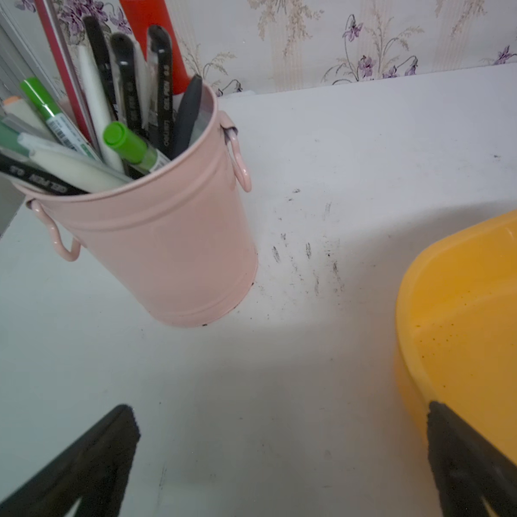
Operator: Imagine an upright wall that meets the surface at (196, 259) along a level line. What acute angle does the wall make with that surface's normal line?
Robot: about 90°
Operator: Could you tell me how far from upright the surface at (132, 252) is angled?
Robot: about 3°
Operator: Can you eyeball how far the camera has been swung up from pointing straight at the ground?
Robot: about 37°
